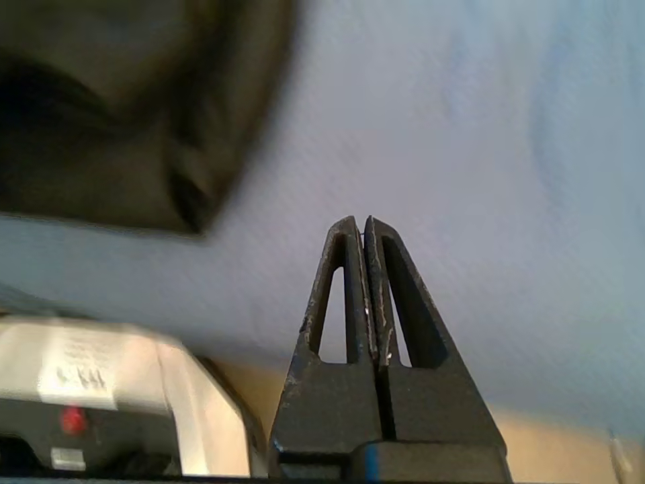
Q1. How far away from the viewer does the garment seen at (72, 107) sit in cm?
A1. approximately 26.0 centimeters

Q2. From this vantage point, how far off is the spot at (127, 218) in cm?
A2. approximately 26.7 centimeters

Q3. What depth does the camera see the spot at (246, 44) at in cm?
A3. approximately 28.3 centimeters

Q4. Estimate the camera's range to the spot at (13, 240). [cm]
A4. approximately 29.2 centimeters

Q5. I'd like the distance from the camera to the spot at (240, 90). [cm]
A5. approximately 27.7 centimeters

Q6. how far between the garment seen at (72, 107) and the spot at (246, 44)
[cm]
A6. approximately 11.4 centimeters

Q7. The spot at (109, 250) — depth in cm?
A7. approximately 28.8 centimeters

Q8. What's the length of the vector from the spot at (127, 218) to the spot at (13, 240) in cm?
A8. approximately 9.4 centimeters

